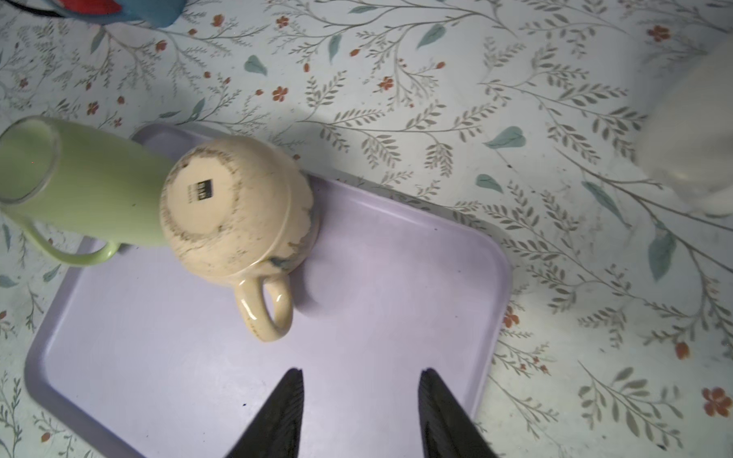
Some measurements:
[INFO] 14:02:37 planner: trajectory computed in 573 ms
Query: Okay, how far behind pixel (275, 401) does pixel (241, 342) sit? A rough figure will do.
Result: 16cm.
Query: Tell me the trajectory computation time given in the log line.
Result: 573 ms
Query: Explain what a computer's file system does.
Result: It organizes how files are stored, named and found on a storage device.
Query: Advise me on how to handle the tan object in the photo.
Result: Gently, so it doesn't chip.
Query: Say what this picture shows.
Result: It shows a gripper's view of two mugs lying on their sides at a lavender tray on a floral-patterned surface.
Query: What's the camera depth reading for the pale green mug at (92, 184)? A rough figure will do.
Result: 18cm.
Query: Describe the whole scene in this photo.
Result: A tan mug and a pale green mug lie on their sides on and over a lavender tray, which rests on a white surface patterned with leafy vines and small flowers. A blurred white object is at the right edge, and part of a blue and red object shows at the top left. Two dark gripper fingers reach in from the bottom.
